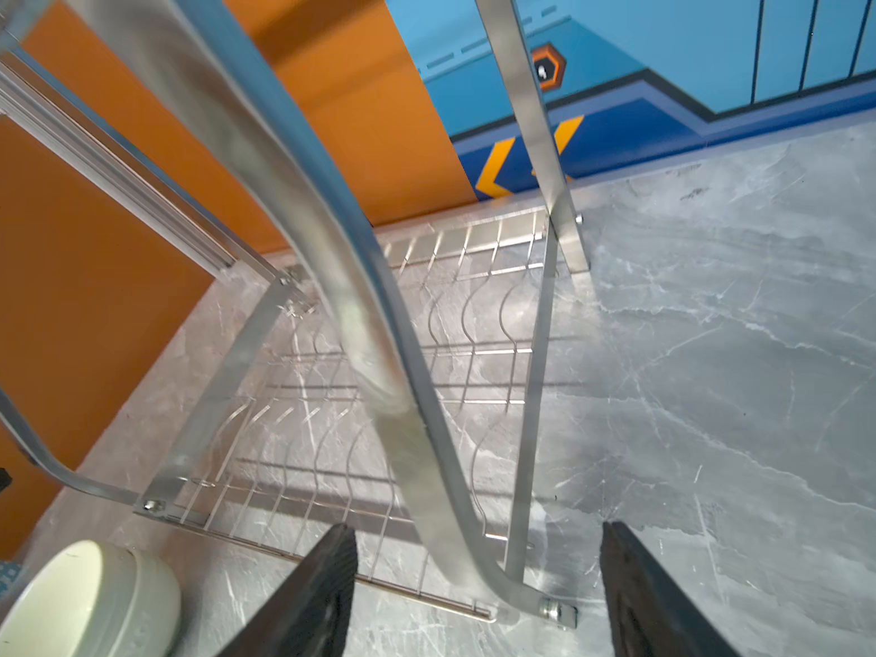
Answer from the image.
fingertips to the cream-white bowl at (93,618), forward component along the gripper's axis only?

0.098m

Please report the left/right offset of the cream-white bowl from the gripper.

0.290m to the left

